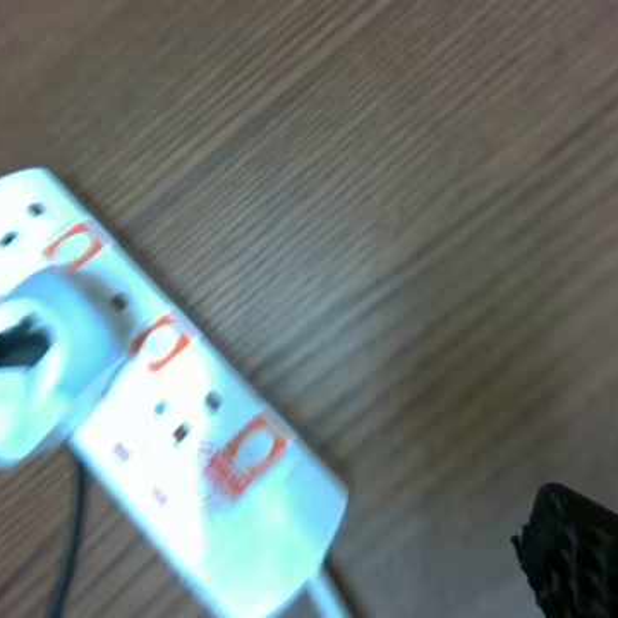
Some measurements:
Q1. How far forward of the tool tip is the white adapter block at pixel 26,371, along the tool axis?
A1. 89 mm.

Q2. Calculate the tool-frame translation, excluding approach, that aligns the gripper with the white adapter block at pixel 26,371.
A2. 80 mm to the left and 27 mm down.

